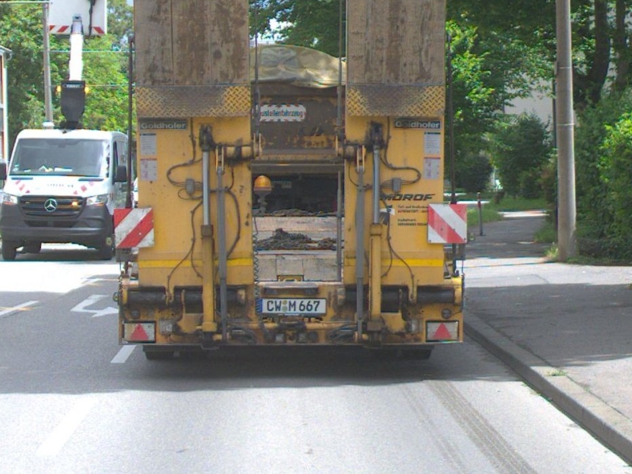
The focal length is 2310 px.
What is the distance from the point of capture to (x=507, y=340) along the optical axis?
20.3 metres

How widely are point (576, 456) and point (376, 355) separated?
3.94m

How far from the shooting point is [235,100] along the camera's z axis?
1621 centimetres

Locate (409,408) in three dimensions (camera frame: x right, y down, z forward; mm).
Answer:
(627, 1143, 15521)

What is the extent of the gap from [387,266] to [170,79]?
201 cm

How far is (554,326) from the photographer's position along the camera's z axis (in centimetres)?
2167

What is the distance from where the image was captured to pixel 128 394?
1625 cm

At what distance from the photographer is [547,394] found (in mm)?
16350

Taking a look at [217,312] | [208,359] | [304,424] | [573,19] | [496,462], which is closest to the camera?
[496,462]

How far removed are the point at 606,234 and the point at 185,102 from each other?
26722 mm

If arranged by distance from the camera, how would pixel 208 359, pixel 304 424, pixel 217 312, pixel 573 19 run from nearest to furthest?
pixel 304 424 → pixel 217 312 → pixel 208 359 → pixel 573 19

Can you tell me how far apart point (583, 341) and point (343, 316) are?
154 inches

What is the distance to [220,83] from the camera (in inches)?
639

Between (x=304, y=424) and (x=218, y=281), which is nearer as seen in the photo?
(x=304, y=424)

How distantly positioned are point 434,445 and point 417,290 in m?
3.24

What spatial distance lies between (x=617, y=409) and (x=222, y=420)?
98.1 inches

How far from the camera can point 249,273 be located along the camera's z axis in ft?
53.9

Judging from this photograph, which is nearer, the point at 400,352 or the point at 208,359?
the point at 400,352

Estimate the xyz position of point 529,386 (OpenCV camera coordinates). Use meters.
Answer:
(1.56, 1.08, 16.92)

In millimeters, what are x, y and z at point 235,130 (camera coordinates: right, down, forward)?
(-566, -751, 16359)

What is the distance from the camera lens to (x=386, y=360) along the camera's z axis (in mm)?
16362

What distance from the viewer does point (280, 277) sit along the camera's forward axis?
17.0 meters
